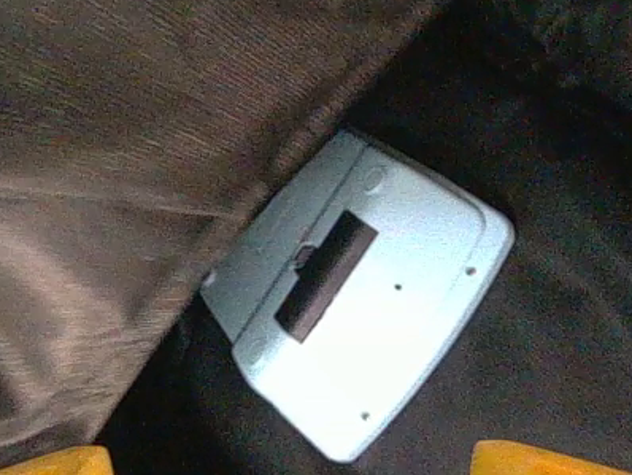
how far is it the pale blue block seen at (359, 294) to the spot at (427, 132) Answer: roughly 7.1 cm
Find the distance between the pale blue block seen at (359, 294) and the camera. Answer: Close to 23.9 cm.
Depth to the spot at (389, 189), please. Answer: 24.3 cm from the camera.
